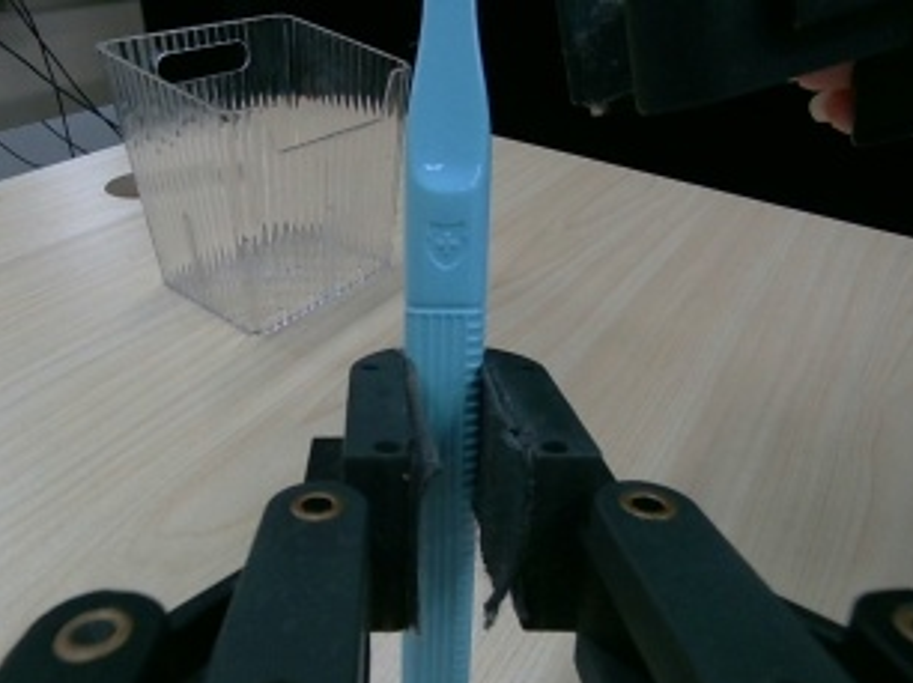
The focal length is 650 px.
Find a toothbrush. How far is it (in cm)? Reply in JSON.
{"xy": [446, 192], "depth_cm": 7.9}
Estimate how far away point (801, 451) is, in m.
0.256
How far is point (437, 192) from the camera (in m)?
0.079
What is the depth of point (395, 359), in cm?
9.2
